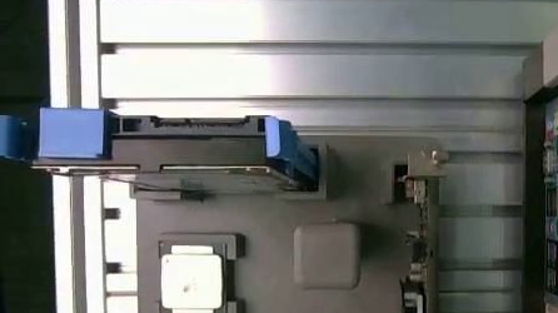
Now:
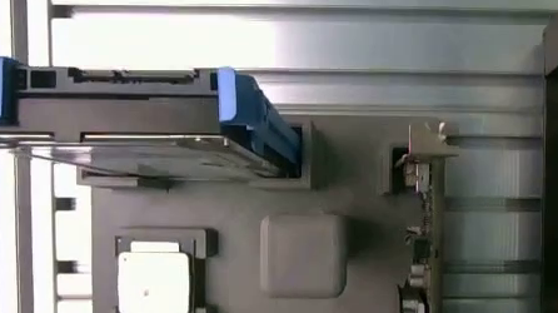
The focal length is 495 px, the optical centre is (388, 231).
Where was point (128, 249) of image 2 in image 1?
[169, 252]
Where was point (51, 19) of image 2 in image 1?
[101, 55]
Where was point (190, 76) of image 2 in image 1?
[242, 121]
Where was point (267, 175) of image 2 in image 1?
[289, 189]
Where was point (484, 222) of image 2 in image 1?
[474, 226]
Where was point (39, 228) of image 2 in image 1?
[91, 234]
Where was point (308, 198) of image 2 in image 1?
[323, 207]
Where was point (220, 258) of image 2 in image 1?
[248, 259]
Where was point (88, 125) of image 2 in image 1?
[165, 159]
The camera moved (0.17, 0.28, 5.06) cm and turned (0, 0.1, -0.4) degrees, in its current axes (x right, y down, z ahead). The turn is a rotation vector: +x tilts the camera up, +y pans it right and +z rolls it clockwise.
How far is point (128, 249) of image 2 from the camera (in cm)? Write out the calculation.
Same point in image 1: (169, 252)
Lens distortion: small
Without the rotation = (169, 252) rotated by (0, -0.1, 0.4) degrees = (168, 250)
Parallax in x = 168 - 128 = 40 px
Pixels from centre = 168 - 388 = -220 px
Depth = (focal length · move right - pixels from centre · move ahead) / parallax = (495 · 0.17 - (-220) · 5.06) / 40 = (84.15 - (-1113.2)) / 40 = 1197.35 / 40 = 29.9 cm
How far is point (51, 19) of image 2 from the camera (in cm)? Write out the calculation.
Same point in image 1: (101, 55)
Lens distortion: small
Without the rotation = (101, 55) rotated by (0, -0.1, 0.4) degrees = (101, 53)
Parallax in x = 101 - 51 = 50 px
Pixels from centre = 101 - 388 = -287 px
Depth = (focal length · move right - pixels from centre · move ahead) / parallax = (495 · 0.17 - (-287) · 5.06) / 50 = (84.15 - (-1452.22)) / 50 = 1536.37 / 50 = 30.7 cm
